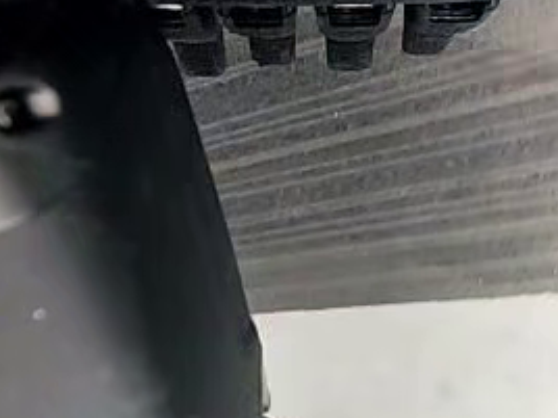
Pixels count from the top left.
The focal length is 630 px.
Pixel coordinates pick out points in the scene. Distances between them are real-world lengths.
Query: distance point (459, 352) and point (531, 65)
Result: 320 mm
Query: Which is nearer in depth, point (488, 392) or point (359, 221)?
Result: point (488, 392)
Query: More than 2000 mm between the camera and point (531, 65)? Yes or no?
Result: no
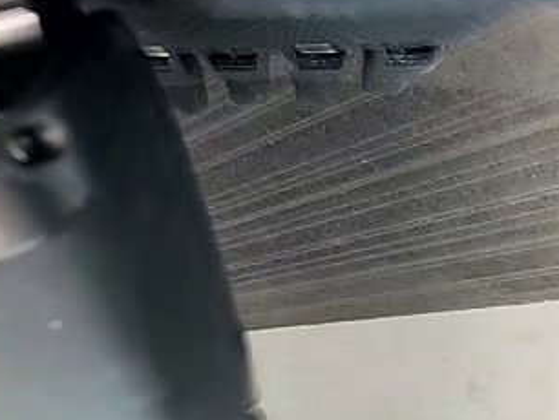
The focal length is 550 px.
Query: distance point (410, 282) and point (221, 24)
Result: 826 mm
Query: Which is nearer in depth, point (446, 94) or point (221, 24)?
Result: point (221, 24)
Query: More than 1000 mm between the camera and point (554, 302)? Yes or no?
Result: no
